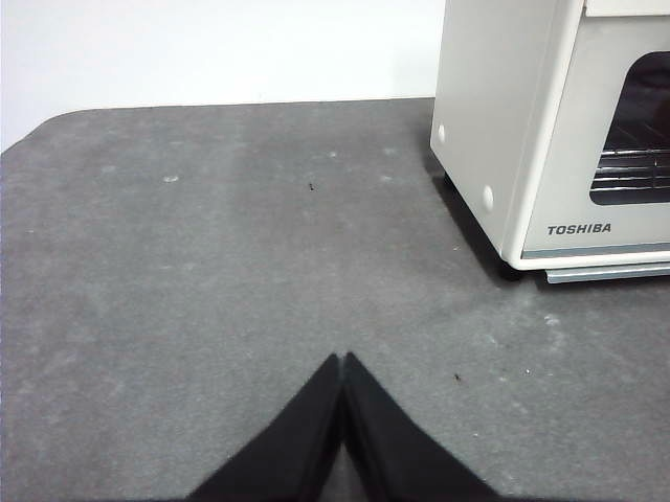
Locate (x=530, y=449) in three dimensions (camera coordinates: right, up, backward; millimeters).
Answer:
(91, -96, -233)

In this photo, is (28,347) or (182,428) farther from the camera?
(28,347)

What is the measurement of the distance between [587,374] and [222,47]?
60.8cm

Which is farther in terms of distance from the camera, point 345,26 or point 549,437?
point 345,26

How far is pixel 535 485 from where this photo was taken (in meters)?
0.217

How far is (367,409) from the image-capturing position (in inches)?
3.90

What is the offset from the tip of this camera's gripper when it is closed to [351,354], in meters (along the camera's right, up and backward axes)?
(0.004, -0.031, -0.158)

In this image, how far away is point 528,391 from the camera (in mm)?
262

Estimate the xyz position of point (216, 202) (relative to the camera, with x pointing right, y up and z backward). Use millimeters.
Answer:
(-120, 47, -451)

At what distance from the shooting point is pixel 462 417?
0.813 ft

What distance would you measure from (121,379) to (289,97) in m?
0.534

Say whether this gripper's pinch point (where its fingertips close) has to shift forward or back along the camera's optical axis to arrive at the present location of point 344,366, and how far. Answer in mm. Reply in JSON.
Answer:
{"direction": "forward", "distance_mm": 153}

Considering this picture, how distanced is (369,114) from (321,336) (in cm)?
44.1

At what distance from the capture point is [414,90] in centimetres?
72.3

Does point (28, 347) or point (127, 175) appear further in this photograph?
point (127, 175)

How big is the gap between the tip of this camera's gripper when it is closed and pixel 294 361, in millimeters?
165

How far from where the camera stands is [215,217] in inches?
16.81

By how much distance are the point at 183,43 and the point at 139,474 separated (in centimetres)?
59.3

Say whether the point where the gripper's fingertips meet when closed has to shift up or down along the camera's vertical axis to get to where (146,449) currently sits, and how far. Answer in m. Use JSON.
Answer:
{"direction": "down", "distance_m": 0.067}

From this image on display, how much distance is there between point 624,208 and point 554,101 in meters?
0.092

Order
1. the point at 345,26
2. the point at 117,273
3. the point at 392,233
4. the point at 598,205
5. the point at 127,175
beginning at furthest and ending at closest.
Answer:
the point at 345,26 > the point at 127,175 > the point at 392,233 > the point at 117,273 > the point at 598,205

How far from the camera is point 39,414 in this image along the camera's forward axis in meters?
0.252

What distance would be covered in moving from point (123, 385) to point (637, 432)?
27.3 cm

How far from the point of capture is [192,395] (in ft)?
0.856

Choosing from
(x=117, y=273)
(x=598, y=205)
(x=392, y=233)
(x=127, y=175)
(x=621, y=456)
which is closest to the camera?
(x=621, y=456)

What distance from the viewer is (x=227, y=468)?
81mm

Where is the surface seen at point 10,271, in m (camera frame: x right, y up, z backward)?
(-0.251, -0.015, -0.360)
